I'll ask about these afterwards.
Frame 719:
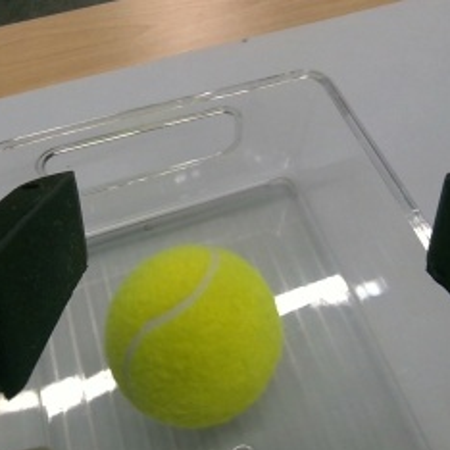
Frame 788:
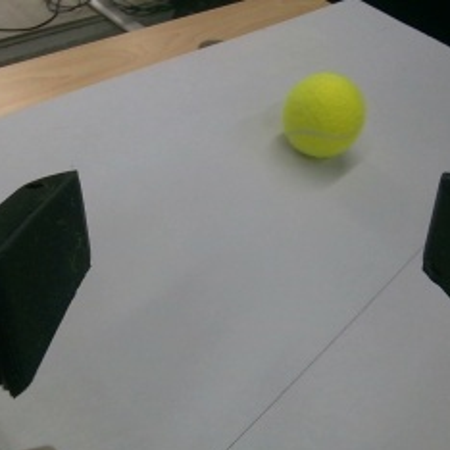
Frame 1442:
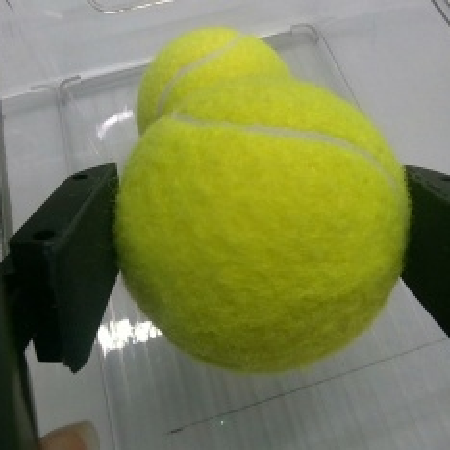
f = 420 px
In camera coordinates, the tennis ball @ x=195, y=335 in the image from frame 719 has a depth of 13.6 cm.
